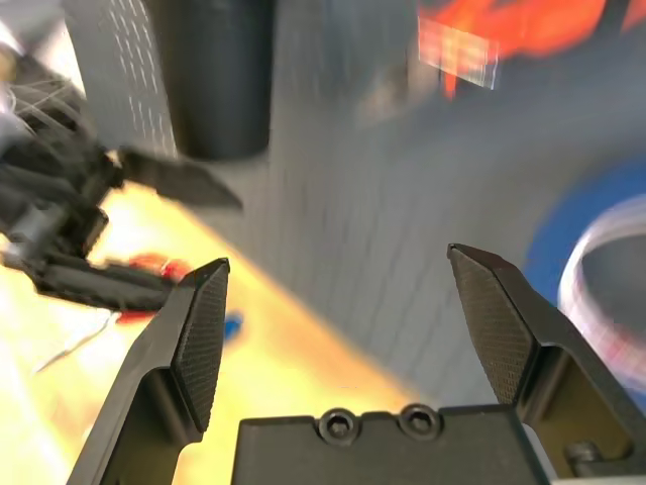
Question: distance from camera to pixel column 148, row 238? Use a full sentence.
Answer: In camera coordinates, pixel column 148, row 238 has a depth of 47.5 cm.

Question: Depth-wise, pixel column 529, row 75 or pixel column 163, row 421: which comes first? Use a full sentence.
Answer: Of pixel column 529, row 75 and pixel column 163, row 421, the camera is closer to pixel column 163, row 421.

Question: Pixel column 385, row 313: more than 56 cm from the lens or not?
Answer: No.

